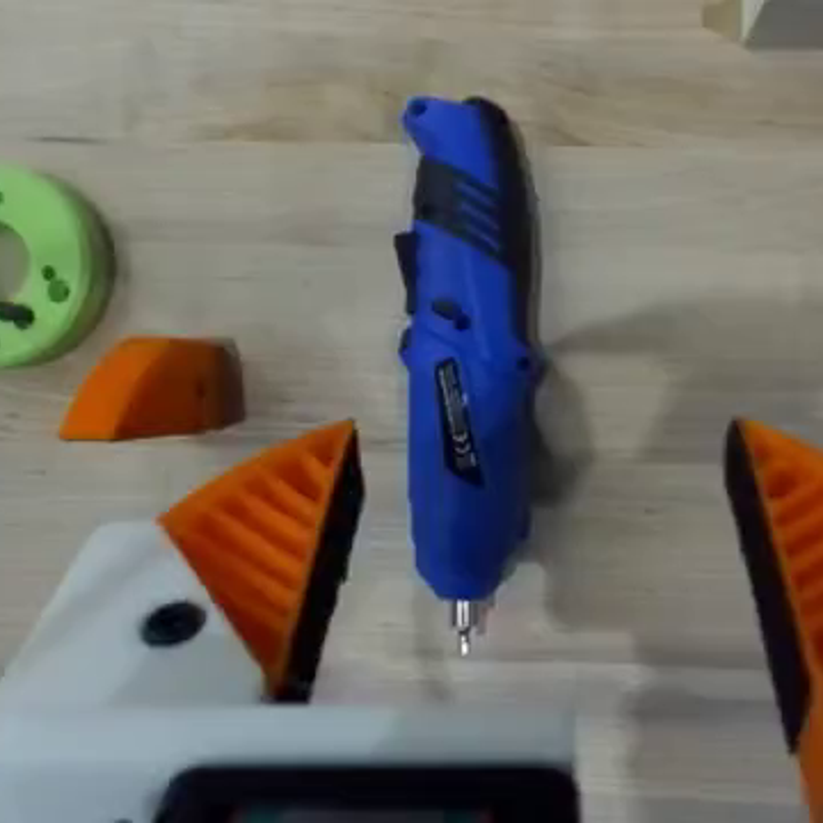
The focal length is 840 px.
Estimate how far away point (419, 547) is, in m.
0.33
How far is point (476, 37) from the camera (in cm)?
36.7
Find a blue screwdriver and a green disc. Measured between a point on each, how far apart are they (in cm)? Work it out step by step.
Blue screwdriver: pixel (467, 344), depth ~ 32.7 cm
Green disc: pixel (3, 259), depth ~ 37.6 cm
Gap in the image plane ~ 21.6 cm
Depth gap = 37.6 - 32.7 = 4.9 cm
Distance = sqrt(gap in the image plane**2 + depth gap**2) = sqrt(21.6**2 + 4.9**2) = 22.1 cm
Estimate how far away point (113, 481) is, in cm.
37.6
